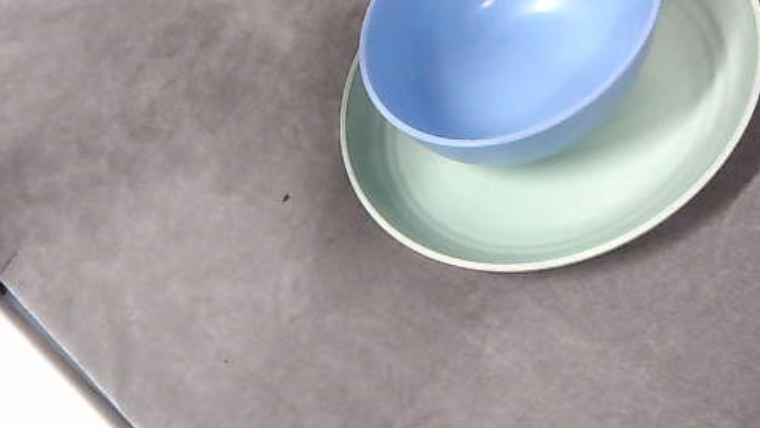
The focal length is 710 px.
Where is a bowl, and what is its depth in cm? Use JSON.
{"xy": [512, 34], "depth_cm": 36.9}
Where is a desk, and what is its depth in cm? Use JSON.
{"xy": [662, 416], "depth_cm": 29.3}
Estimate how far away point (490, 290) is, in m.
0.341
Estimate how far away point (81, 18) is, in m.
0.535
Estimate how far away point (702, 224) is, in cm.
31.1
